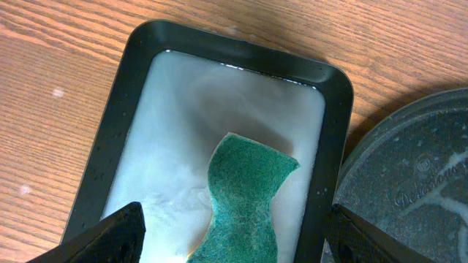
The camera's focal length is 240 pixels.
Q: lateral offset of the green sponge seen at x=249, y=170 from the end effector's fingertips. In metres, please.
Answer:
0.012 m right
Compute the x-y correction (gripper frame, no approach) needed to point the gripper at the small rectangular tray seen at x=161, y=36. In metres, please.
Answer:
0.064 m left; 0.056 m up
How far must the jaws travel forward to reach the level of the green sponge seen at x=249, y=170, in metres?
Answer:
0.084 m
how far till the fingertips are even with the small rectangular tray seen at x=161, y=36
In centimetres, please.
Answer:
15.0 cm
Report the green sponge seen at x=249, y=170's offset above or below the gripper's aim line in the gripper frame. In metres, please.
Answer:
0.038 m down
